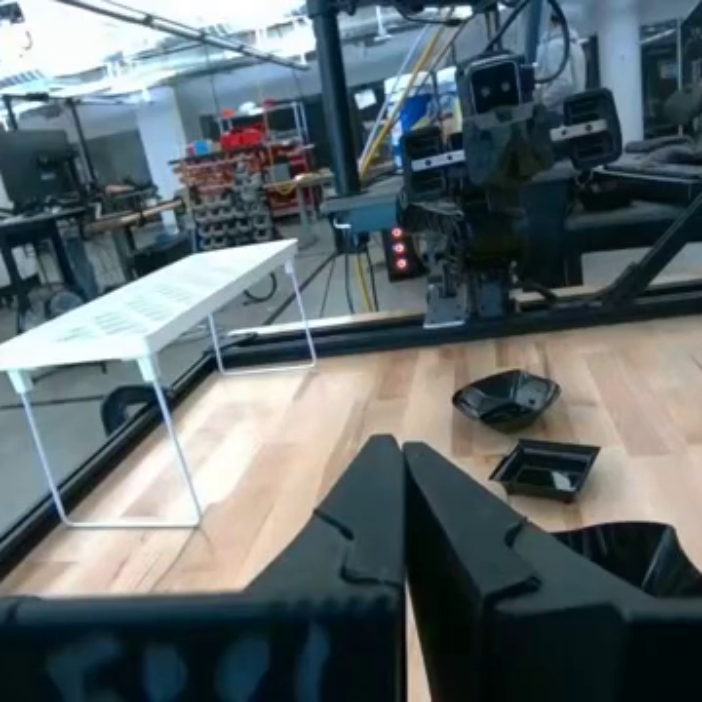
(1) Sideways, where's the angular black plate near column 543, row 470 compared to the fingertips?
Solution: About 0.119 metres right.
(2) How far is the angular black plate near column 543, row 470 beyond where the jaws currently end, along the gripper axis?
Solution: 0.279 metres more.
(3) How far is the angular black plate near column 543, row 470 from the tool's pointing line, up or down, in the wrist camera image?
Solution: 0.163 metres down in the tool frame.
